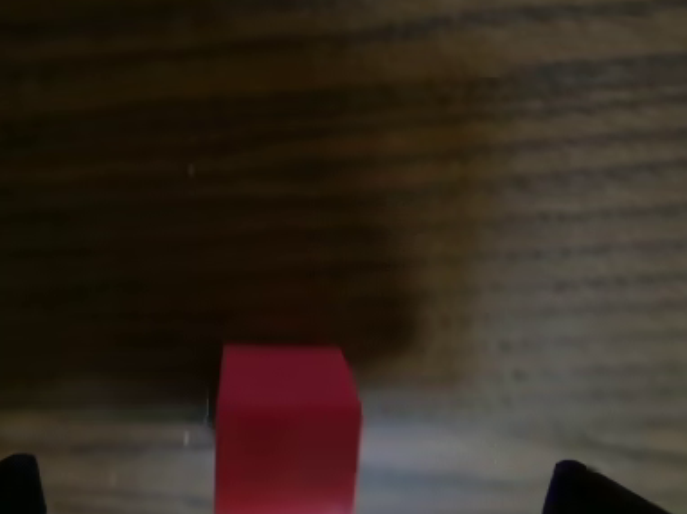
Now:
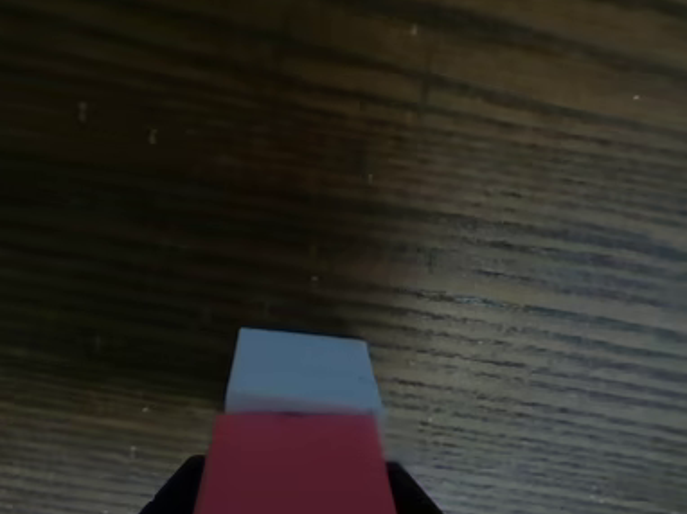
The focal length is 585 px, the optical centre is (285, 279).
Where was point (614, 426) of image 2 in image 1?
out of view
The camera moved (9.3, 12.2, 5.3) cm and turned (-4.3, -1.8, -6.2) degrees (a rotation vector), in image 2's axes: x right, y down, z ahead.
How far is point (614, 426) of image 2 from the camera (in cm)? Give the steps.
Same point in image 1: out of view, so can't triangulate
Depth by eye ≈ 12.5 cm
